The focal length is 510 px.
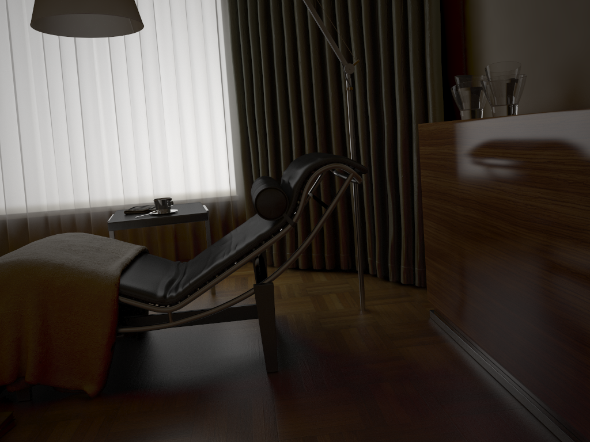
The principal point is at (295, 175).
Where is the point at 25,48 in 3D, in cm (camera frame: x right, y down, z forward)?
(-185, -87, 349)

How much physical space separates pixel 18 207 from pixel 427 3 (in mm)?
3009

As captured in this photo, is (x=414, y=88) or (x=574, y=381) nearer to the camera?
(x=574, y=381)

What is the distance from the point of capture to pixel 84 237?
2.29 m

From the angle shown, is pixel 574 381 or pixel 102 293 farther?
pixel 102 293

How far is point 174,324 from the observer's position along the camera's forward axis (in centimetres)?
189

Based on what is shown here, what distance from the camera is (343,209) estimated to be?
3.18m

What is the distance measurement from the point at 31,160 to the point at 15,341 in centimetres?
206

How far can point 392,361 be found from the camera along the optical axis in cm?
194

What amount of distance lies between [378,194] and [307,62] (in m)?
0.95

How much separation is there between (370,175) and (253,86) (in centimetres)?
107

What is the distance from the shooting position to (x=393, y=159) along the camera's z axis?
285 cm

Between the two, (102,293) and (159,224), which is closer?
(102,293)

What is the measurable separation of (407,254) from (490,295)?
43.3 inches

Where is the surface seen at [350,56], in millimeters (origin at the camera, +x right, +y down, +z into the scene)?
(333, -710, 3046)

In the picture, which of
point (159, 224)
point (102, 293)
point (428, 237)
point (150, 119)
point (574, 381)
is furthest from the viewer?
point (150, 119)

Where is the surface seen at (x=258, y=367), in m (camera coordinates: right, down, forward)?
(-0.14, 0.75, 1.97)

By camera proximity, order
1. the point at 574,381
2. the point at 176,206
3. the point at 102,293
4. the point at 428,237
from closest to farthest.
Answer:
the point at 574,381, the point at 102,293, the point at 428,237, the point at 176,206

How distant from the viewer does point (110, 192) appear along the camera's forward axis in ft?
12.0

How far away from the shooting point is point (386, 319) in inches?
93.4

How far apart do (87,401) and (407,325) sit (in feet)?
4.39

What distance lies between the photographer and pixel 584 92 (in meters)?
1.82

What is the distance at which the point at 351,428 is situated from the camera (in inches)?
59.9
